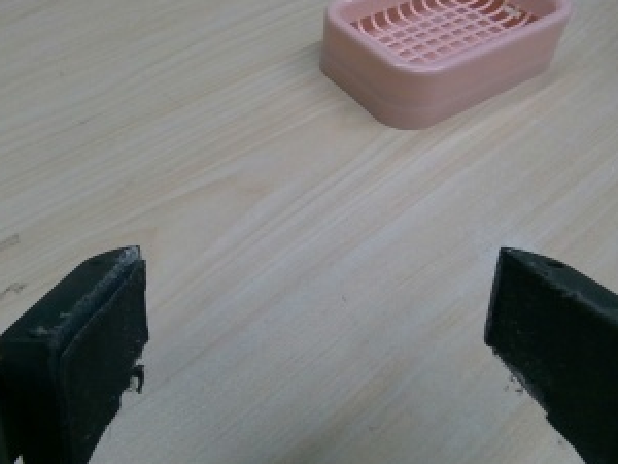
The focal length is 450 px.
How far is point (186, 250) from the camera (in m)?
0.195
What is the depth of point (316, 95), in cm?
25.3
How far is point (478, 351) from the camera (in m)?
0.164
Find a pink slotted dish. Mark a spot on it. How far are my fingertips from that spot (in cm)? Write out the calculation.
Where the fingertips would meet: at (316, 273), depth ≈ 11.4 cm
Pink slotted dish: at (421, 50), depth ≈ 25.5 cm
Forward = object depth − fingertip depth = 25.5 − 11.4 = 14.1 cm
Right of the fingertips ≈ 7.2 cm
Down from the fingertips ≈ -11.8 cm
Distance = √(forward² + right² + down²) = √(14.1² + 7.2² + (-11.8)²) = 19.7 cm
